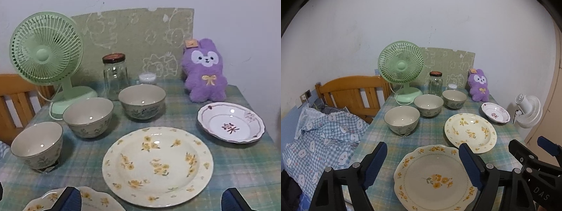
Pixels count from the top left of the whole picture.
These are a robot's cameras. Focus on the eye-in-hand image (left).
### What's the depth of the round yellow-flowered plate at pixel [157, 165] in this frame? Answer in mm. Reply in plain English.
From the lens, the round yellow-flowered plate at pixel [157, 165] is about 395 mm away.

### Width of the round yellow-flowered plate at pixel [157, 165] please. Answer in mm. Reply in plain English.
The breadth of the round yellow-flowered plate at pixel [157, 165] is about 205 mm.

